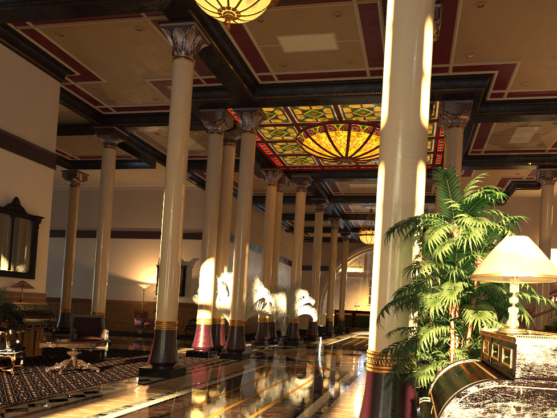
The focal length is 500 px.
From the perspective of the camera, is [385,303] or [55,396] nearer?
[385,303]

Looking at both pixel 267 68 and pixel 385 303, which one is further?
pixel 267 68

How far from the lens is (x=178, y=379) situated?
25.5ft

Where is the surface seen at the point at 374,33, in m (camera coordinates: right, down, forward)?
(1.69, -3.09, 9.48)

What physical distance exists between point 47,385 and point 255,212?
1785 cm

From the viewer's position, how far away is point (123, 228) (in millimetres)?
22337

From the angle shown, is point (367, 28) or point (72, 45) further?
point (72, 45)

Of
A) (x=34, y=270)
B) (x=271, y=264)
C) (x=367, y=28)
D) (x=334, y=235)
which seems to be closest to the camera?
(x=367, y=28)

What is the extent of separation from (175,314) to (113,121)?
7714 millimetres

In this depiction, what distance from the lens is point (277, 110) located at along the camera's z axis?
43.1ft

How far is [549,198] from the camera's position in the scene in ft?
48.8

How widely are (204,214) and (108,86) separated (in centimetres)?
368

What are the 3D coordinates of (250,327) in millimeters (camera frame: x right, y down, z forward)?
(-1308, 5679, 23652)

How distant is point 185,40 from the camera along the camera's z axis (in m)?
9.10

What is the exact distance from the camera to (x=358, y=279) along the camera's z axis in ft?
106

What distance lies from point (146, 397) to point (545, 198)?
13.5 meters

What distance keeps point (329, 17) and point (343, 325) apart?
2103 cm

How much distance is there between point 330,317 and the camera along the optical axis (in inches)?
935

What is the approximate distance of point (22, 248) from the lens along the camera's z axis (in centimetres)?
1034

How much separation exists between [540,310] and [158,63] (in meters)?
12.4

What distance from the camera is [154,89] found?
12.6 meters

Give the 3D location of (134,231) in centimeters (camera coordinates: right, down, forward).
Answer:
(-618, 104, 2215)

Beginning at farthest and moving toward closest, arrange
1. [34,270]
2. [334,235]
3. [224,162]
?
[334,235], [224,162], [34,270]
